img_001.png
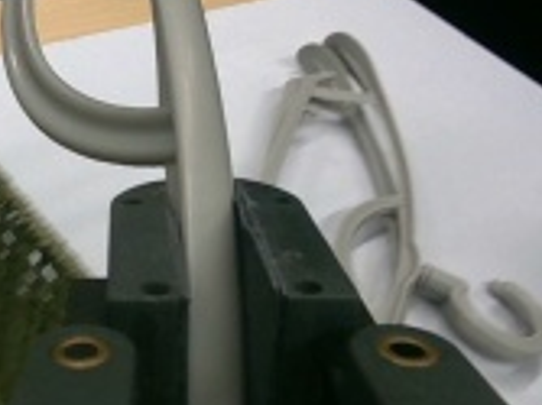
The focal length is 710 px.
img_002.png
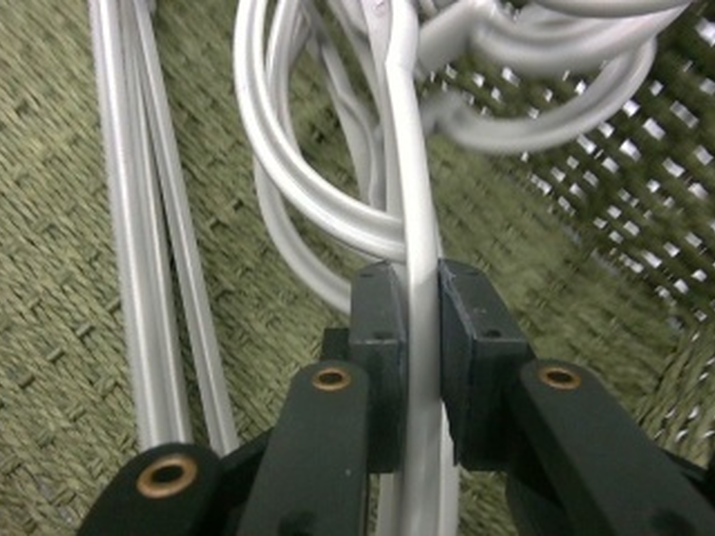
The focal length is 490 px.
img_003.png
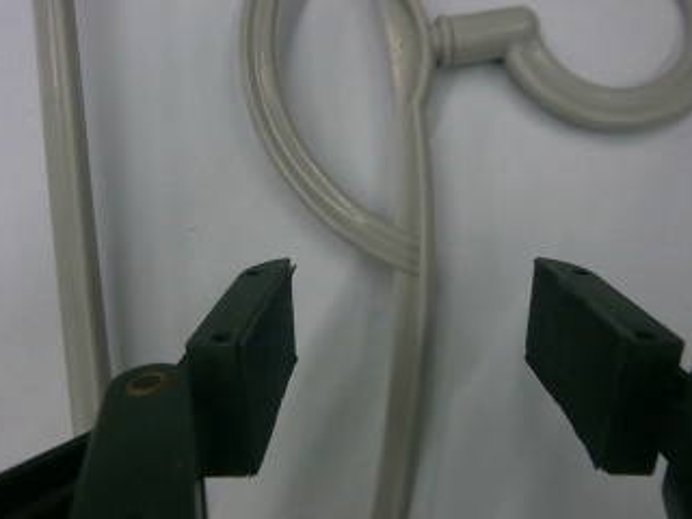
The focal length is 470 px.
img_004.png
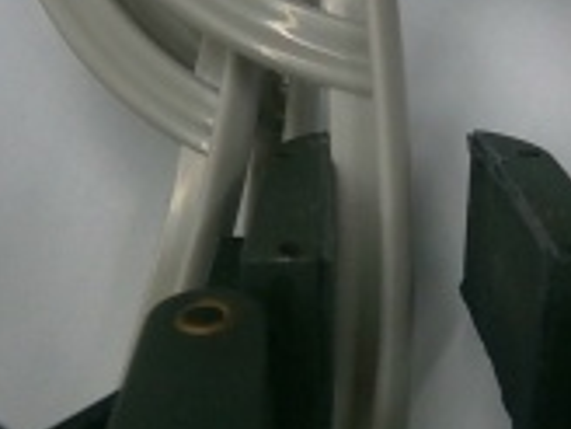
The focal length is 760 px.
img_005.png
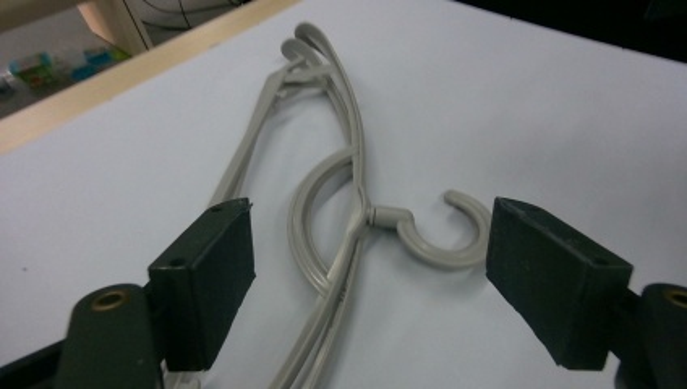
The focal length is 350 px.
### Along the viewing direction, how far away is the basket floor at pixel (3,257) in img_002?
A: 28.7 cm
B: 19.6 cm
B

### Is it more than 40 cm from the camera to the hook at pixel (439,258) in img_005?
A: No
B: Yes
A

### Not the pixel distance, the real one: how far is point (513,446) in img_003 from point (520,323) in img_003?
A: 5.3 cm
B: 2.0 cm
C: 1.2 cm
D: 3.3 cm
D

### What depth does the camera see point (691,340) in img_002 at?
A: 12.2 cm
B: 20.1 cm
B

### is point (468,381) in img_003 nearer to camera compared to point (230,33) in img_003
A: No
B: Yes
B

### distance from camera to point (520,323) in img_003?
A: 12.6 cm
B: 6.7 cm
A

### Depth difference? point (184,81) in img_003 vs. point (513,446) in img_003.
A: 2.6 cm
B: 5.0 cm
A

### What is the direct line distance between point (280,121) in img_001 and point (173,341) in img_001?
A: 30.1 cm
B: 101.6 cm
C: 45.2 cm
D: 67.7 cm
C

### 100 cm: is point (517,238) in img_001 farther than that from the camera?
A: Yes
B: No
B

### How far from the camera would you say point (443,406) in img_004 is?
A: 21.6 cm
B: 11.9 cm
B

